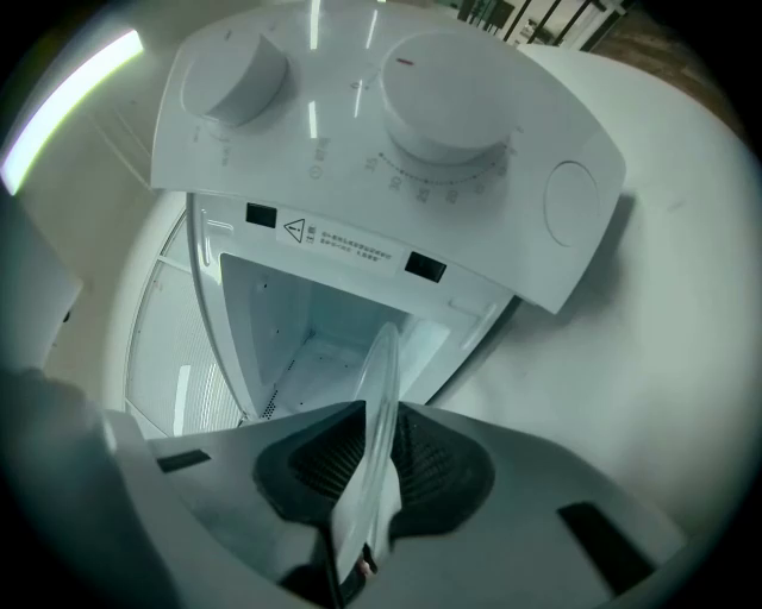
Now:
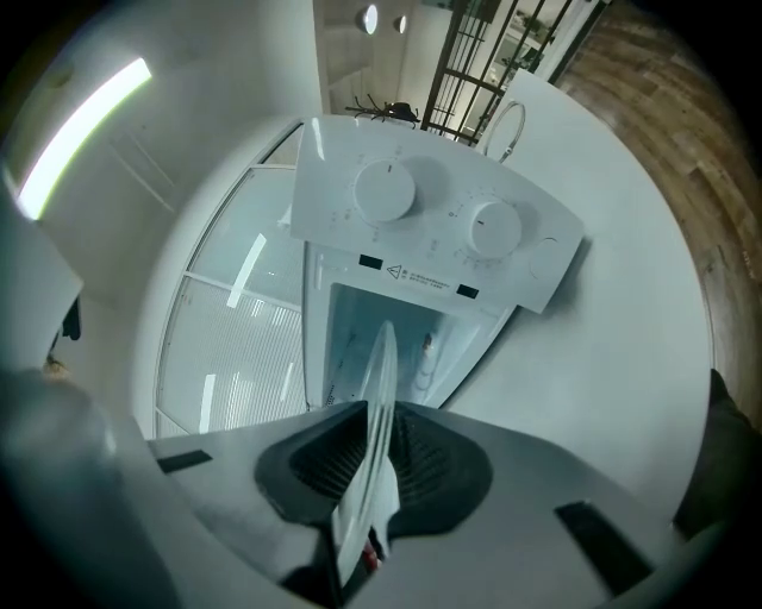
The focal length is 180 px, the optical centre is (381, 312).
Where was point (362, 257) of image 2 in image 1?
[250, 208]
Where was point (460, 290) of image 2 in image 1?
[411, 265]
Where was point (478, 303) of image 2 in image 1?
[444, 291]
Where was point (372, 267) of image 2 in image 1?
[263, 223]
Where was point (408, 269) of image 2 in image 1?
[317, 224]
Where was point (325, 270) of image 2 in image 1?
[211, 235]
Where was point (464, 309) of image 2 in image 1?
[423, 302]
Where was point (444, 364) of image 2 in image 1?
[401, 380]
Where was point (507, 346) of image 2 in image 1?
[492, 362]
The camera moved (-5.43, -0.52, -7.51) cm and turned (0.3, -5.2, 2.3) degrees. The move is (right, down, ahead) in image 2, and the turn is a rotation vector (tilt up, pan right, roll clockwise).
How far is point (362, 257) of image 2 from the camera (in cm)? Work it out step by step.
In image 1: (250, 208)
Lens distortion: too large to triangulate
Depth ≈ 16.6 cm
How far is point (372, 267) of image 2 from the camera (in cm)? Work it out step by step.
In image 1: (263, 223)
Lens distortion: too large to triangulate
Depth ≈ 17.1 cm
